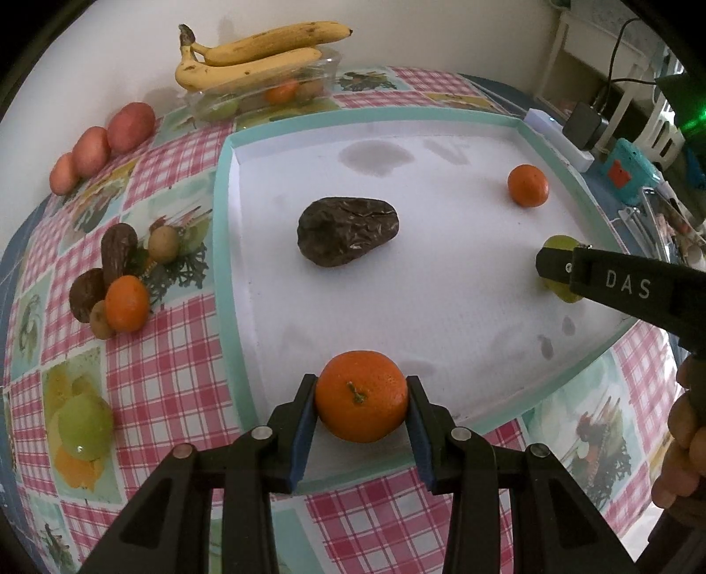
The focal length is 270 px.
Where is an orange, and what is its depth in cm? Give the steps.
Position in the image: (361, 389)
Edge pixels: (314, 396), (407, 396)
Size in pixels = 407 - 314 = 93 px
Physical size ≈ 3.6 cm
Distance from the camera = focal length × physical size / size in pixels = 270 × 3.6 / 93 = 10.5 cm
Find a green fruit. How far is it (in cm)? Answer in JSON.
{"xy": [557, 242], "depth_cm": 13.6}
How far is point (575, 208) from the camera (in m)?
0.179
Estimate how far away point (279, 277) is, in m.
0.146
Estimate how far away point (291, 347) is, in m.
0.133
